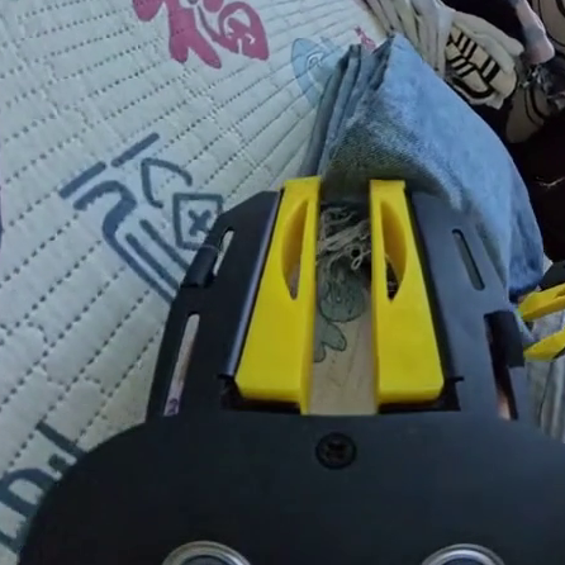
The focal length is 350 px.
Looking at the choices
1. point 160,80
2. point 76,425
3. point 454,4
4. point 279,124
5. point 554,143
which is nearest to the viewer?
point 76,425

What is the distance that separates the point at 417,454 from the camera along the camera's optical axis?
53 mm

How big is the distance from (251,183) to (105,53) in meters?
0.124

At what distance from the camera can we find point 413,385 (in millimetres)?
68

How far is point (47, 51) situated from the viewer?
0.469ft

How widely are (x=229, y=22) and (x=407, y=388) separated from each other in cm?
30.1

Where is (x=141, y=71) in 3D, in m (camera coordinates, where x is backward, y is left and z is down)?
(-0.183, 0.092, -0.120)

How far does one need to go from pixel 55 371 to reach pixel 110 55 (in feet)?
0.559

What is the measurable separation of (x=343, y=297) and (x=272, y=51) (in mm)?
224

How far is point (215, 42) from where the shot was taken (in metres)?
0.229

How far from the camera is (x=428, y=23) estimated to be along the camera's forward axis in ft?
1.674

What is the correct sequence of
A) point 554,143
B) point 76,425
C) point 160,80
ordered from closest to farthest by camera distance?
point 76,425
point 160,80
point 554,143

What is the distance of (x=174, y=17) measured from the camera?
0.668ft

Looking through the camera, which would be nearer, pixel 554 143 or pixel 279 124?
pixel 279 124

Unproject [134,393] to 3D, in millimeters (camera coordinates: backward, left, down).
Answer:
(-157, 67, 53)

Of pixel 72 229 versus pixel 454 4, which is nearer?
pixel 72 229

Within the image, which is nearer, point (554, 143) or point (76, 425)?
point (76, 425)

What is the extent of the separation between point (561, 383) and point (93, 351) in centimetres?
60.0

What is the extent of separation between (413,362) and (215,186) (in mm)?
171

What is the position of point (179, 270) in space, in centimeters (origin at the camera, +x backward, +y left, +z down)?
(-17.7, 5.1, -0.4)

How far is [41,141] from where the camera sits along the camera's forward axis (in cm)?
14.2

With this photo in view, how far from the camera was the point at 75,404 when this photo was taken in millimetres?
138

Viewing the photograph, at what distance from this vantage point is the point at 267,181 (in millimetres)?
234
